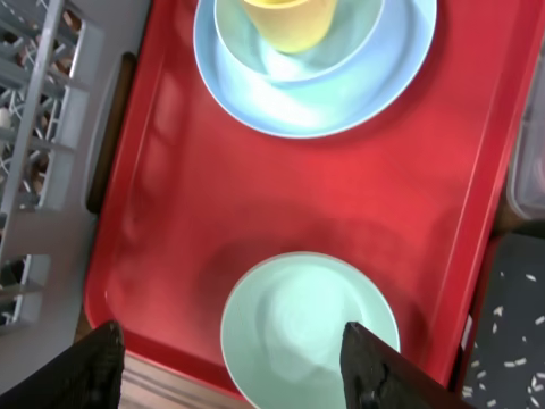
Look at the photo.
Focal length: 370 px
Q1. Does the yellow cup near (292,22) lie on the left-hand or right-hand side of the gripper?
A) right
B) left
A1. A

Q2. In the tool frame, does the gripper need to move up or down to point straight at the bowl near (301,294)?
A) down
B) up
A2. A

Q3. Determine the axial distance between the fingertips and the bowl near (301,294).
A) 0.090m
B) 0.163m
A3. B

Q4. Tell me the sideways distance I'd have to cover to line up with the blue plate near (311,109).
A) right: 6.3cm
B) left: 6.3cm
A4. A

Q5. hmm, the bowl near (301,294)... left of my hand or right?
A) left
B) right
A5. B

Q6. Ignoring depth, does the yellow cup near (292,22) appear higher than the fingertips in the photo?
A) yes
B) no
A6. A

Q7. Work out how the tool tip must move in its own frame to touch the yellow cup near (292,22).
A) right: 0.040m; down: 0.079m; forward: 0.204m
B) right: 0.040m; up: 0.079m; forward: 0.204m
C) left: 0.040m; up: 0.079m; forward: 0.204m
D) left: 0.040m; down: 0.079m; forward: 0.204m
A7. B

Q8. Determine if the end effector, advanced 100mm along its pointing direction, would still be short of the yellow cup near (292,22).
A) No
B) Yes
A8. B

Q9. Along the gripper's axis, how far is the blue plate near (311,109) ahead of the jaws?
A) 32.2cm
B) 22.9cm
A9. B

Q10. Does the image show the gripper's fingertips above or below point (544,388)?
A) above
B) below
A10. A

